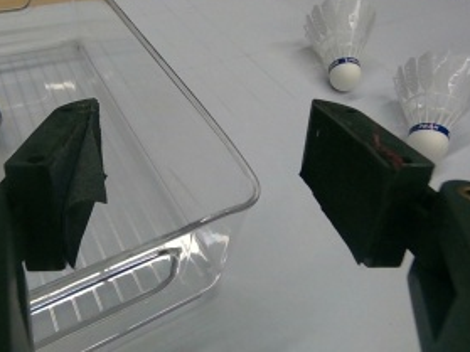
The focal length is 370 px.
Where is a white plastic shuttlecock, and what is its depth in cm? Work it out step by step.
Location: (438, 80)
Edge pixels: (408, 134), (457, 53)
Apparent span = sqrt((457 - 408)^2 + (134 - 53)^2) = 95 px
Real span: about 6.9 cm
Depth = focal length * real span / apparent span = 370 * 6.9 / 95 = 26.9 cm
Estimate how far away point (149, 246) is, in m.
0.114
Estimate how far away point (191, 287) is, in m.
0.168
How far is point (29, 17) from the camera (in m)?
0.309
